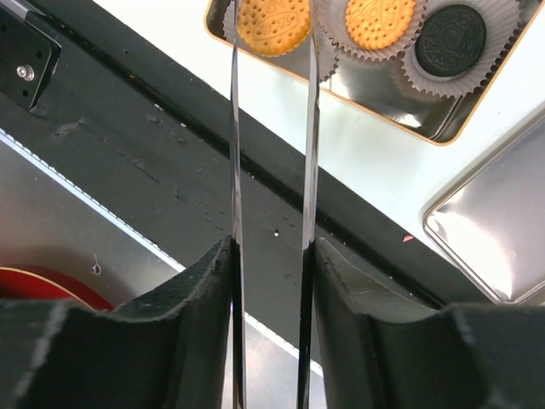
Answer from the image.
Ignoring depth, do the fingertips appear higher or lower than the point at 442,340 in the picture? higher
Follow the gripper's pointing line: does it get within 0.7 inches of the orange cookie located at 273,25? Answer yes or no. no
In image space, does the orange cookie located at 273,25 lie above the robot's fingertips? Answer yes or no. yes
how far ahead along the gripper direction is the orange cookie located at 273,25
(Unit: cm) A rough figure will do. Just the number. 16
